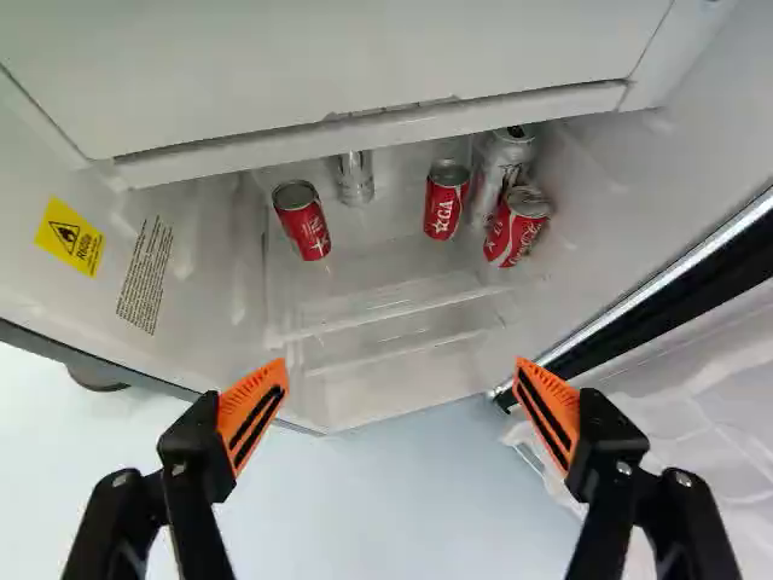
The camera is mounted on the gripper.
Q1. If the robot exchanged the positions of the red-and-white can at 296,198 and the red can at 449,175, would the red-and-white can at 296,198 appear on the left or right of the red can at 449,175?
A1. Right

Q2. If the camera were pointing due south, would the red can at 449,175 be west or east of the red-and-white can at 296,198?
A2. West

